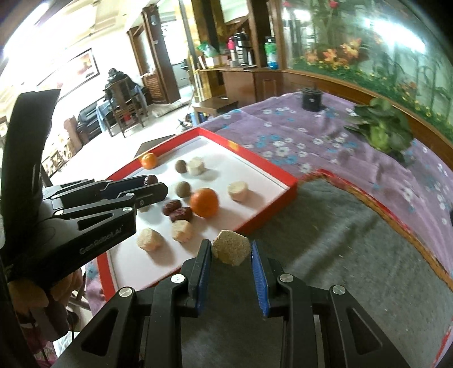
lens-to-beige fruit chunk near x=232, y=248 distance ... 116 mm
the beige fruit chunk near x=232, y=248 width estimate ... 26 mm
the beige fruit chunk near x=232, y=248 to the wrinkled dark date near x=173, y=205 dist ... 132 mm
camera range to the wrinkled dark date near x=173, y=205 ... 222 mm
